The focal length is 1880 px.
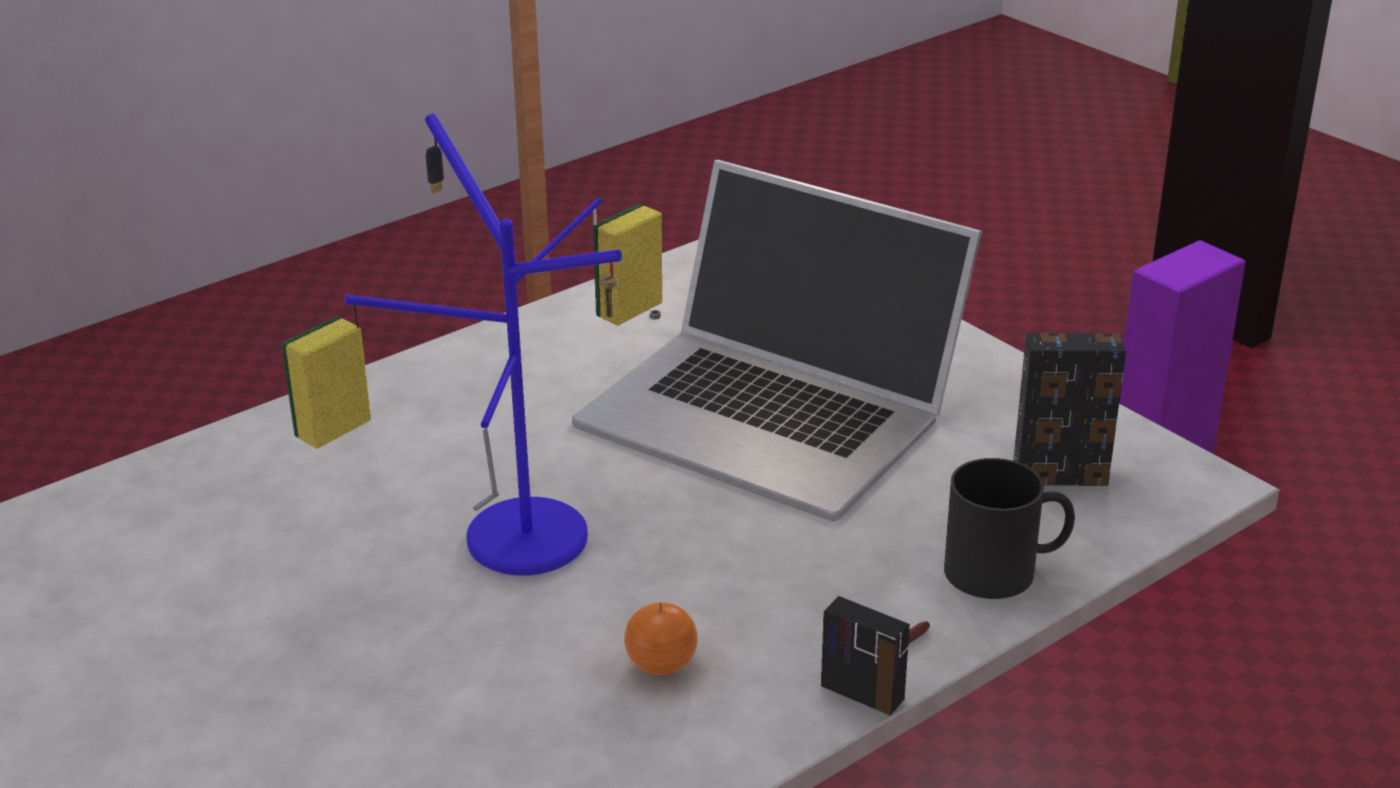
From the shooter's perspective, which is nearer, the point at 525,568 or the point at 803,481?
the point at 525,568

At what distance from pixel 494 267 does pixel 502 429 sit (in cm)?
226.6

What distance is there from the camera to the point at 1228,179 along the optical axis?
3.92m

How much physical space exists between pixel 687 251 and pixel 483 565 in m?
0.72

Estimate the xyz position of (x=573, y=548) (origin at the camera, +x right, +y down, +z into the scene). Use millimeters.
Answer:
(-129, 158, 1918)

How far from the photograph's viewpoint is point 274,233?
435.6 centimetres

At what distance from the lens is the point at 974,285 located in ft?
14.02

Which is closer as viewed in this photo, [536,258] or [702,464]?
[536,258]

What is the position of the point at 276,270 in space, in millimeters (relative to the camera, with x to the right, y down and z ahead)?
(-982, -286, 4354)

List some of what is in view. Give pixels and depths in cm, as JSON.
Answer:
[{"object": "USB stick", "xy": [434, 168], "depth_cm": 187.4}, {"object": "hex key", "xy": [491, 473], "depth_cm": 175.0}]

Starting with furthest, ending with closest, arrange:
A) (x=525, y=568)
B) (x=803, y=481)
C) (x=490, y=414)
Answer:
1. (x=803, y=481)
2. (x=525, y=568)
3. (x=490, y=414)

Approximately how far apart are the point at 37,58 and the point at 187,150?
0.41 metres

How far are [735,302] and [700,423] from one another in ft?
0.65

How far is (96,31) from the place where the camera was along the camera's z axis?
12.707 ft

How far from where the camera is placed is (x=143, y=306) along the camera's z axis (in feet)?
13.82

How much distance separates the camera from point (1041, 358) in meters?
1.95

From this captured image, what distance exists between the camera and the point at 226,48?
408.1cm

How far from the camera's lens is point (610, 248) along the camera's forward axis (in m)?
1.84
